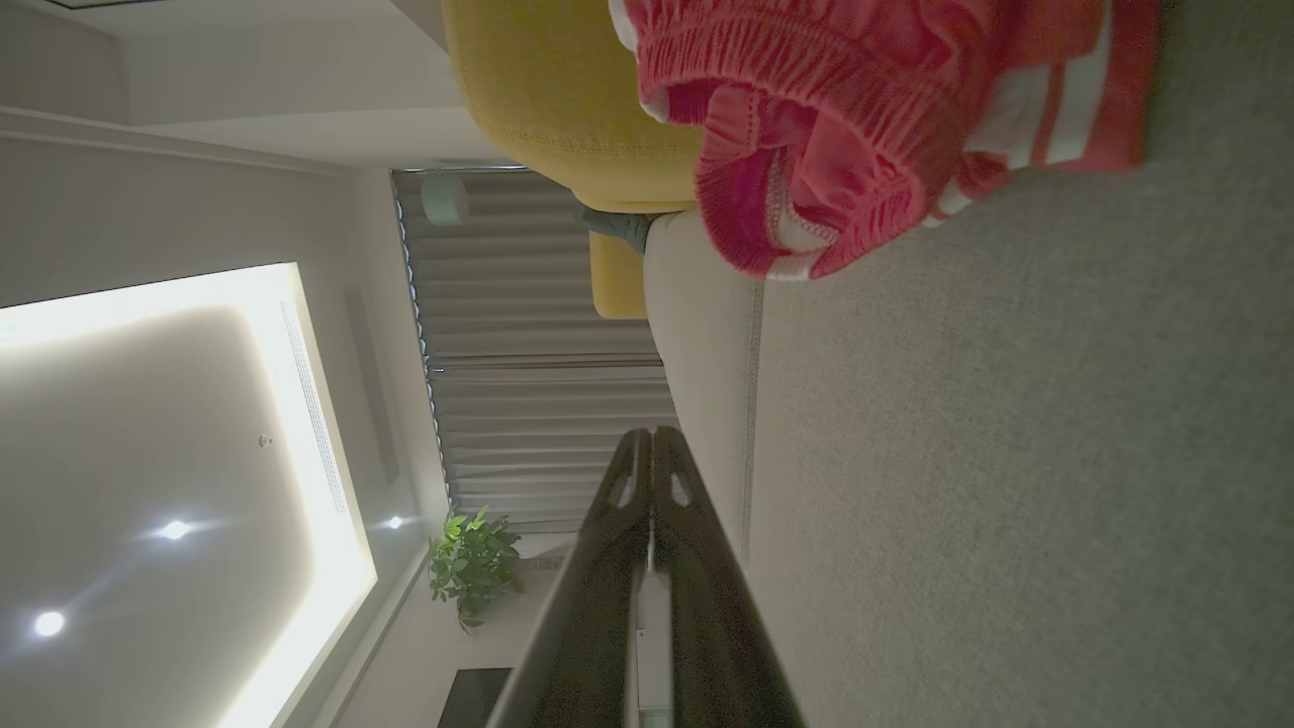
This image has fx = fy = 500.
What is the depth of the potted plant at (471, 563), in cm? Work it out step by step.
Actual size ≈ 70.8 cm
Edge pixels: (434, 594), (510, 531)
Size in pixels = √((510 - 434)² + (594 - 531)²) = 99 px
Depth = focal length × actual size / size in pixels = 500 × 70.8 / 99 = 357.6 cm
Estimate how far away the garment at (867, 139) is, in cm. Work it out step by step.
Actual size ≈ 10.3 cm
Edge pixels: (704, 139), (1140, 139)
Size in pixels = 1140 - 704 = 436 px
Depth = focal length × actual size / size in pixels = 500 × 10.3 / 436 = 11.8 cm
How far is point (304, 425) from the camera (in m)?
2.855
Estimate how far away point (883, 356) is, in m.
0.211
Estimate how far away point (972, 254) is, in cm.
15.9
